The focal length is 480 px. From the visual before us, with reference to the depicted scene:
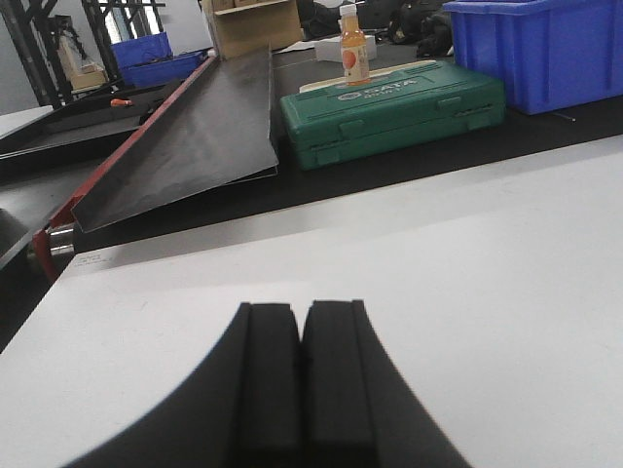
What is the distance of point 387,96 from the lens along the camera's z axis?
79.8 centimetres

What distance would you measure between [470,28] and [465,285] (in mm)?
616

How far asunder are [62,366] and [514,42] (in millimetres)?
757

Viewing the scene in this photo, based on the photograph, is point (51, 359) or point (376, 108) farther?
point (376, 108)

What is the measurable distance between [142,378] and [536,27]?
0.711 m

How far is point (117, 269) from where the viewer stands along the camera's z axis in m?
0.674

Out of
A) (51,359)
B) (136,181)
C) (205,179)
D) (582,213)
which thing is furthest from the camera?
(136,181)

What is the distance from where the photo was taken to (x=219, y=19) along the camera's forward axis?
98.09 inches

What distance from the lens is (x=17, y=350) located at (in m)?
0.542

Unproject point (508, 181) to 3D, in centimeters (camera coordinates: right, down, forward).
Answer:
(29.0, -4.2, 67.2)

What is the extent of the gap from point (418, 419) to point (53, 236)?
82.2cm

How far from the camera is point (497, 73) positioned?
84.6 cm

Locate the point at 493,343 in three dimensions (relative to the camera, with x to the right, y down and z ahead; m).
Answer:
(0.161, 0.109, 0.402)

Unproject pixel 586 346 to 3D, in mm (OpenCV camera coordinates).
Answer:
(225, 106, 380)

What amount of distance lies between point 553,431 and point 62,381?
0.429 meters

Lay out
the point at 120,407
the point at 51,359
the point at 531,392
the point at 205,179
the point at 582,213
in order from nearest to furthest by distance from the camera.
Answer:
the point at 531,392, the point at 120,407, the point at 51,359, the point at 582,213, the point at 205,179

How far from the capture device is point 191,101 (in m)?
1.497

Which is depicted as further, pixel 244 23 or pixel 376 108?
pixel 244 23

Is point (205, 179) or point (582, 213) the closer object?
point (582, 213)

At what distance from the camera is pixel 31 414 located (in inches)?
17.37

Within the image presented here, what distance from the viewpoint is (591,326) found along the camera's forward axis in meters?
0.398

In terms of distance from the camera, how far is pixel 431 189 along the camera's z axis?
2.293 feet

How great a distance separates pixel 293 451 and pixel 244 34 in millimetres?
2693
